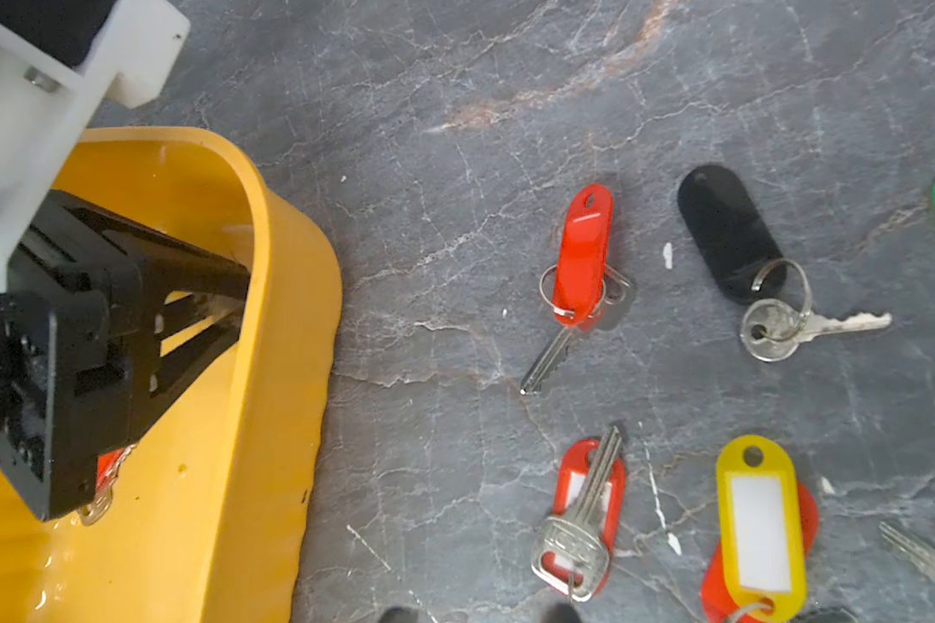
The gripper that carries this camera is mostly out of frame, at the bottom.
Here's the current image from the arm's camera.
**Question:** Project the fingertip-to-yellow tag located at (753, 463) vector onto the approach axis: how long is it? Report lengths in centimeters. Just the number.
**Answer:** 7.7

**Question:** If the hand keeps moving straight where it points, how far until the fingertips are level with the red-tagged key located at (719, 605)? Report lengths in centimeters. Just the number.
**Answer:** 5.4

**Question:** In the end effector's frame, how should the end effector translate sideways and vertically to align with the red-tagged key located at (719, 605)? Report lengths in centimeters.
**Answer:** right by 7.2, down by 6.9

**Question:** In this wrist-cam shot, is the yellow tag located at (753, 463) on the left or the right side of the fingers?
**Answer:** right

